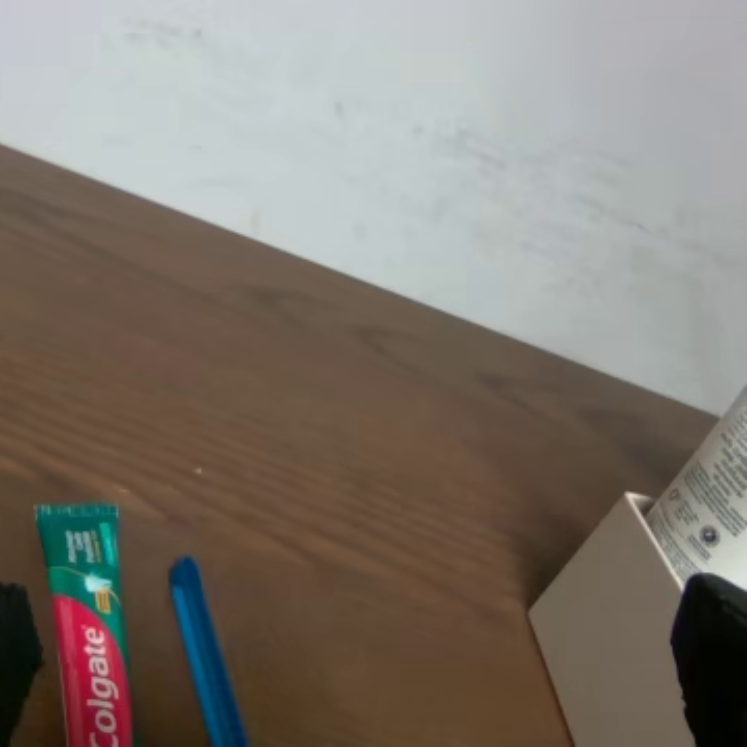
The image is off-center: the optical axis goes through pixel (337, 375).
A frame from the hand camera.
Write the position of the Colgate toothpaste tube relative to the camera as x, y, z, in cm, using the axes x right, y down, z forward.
(-11.0, 6.4, 28.3)
